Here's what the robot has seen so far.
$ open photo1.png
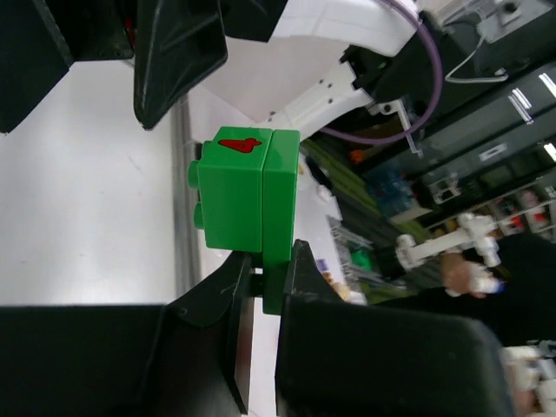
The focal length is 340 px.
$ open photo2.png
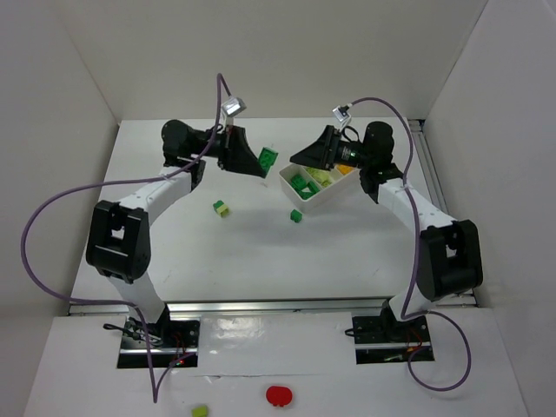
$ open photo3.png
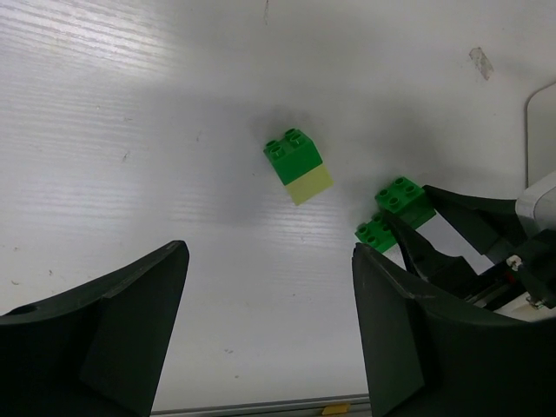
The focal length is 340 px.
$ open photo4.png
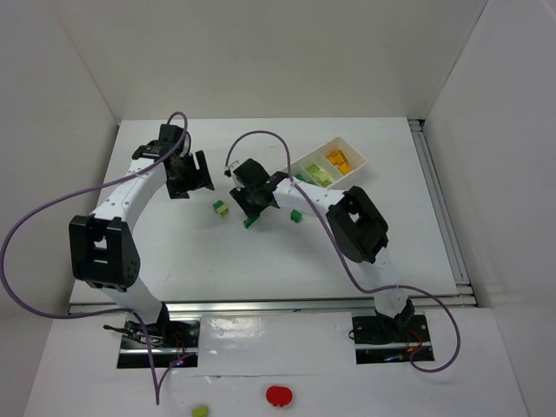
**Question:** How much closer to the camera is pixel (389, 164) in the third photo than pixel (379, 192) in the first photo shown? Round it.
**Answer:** 4.6 m

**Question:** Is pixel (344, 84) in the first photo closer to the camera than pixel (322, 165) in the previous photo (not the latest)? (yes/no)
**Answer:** no

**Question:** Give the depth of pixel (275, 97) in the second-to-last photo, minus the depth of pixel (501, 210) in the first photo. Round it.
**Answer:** -4.2 m

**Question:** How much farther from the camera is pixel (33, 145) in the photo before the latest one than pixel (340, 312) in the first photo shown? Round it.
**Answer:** 0.2 m

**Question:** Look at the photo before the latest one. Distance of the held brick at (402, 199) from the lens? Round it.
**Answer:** about 0.3 m

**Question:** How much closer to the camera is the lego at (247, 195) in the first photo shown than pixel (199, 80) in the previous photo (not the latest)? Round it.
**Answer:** 0.1 m

